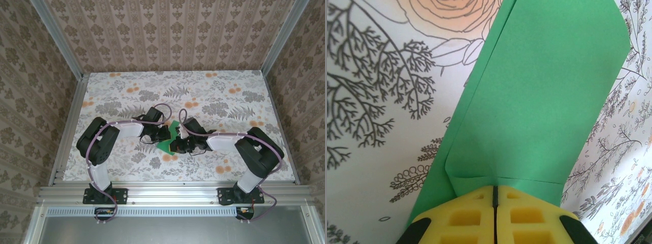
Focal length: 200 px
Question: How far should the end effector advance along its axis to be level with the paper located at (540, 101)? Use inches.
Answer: 0.8

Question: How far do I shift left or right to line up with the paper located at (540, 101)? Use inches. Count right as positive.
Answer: 0.9

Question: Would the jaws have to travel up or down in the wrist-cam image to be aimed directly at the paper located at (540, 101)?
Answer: up

